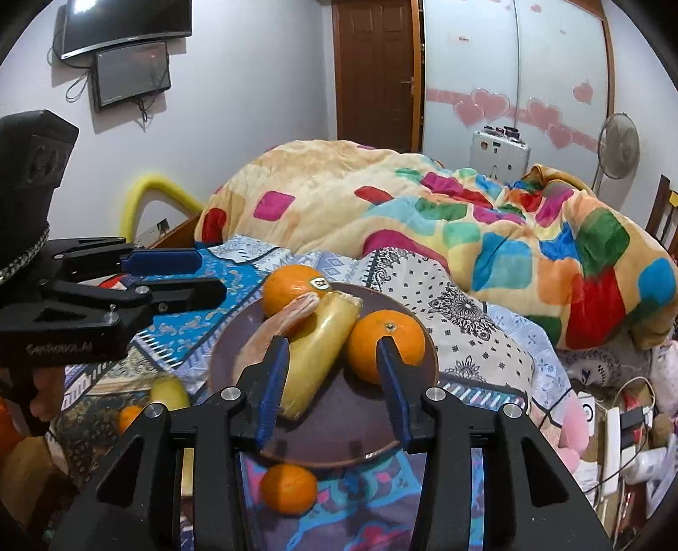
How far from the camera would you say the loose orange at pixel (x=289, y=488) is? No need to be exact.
~5in.
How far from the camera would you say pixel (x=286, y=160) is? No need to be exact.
~27in.
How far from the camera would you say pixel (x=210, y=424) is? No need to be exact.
~2in.
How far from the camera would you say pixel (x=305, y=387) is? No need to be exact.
~7in.
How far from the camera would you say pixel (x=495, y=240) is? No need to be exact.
~18in.
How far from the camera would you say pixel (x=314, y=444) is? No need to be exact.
~6in.
